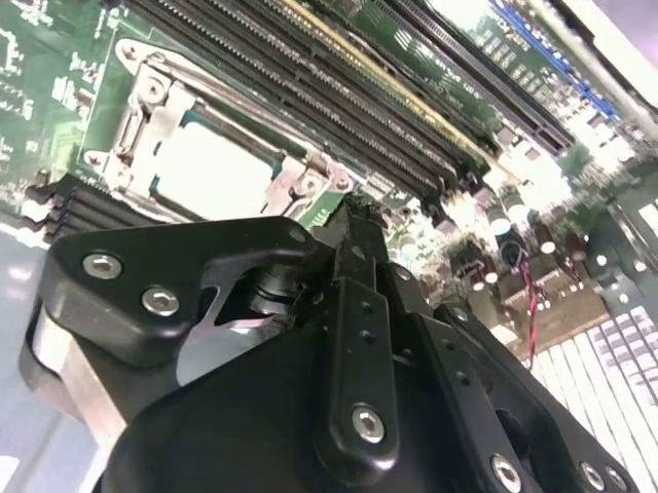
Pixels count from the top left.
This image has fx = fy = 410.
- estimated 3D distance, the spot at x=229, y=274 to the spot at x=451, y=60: 99mm
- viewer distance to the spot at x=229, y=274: 92mm
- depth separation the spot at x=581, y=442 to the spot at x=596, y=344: 87mm
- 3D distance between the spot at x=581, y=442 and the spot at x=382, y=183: 118mm
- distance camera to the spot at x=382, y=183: 176mm
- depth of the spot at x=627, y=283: 167mm
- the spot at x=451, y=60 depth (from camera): 131mm
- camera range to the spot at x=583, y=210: 177mm
